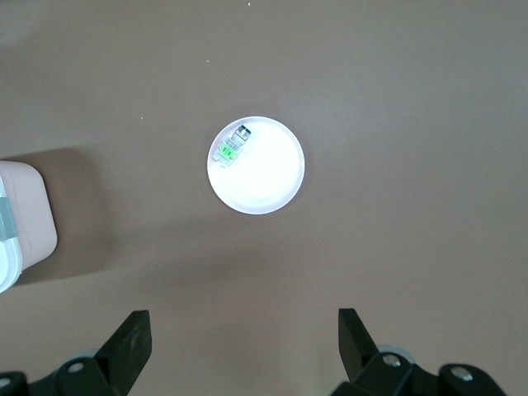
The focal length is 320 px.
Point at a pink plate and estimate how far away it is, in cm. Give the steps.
Position in the image: (268, 177)
Edges: (206, 165), (304, 165)
Span in pixels = 304 − 206 = 98 px
Real span ≈ 18.7 cm
Distance from the camera = focal length × real span / span in pixels = 320 × 18.7 / 98 = 61.1 cm
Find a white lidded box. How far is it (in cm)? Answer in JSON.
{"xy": [21, 223], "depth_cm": 52.3}
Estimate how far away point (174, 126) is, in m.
0.615
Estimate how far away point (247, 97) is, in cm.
60.7
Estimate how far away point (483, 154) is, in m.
0.611
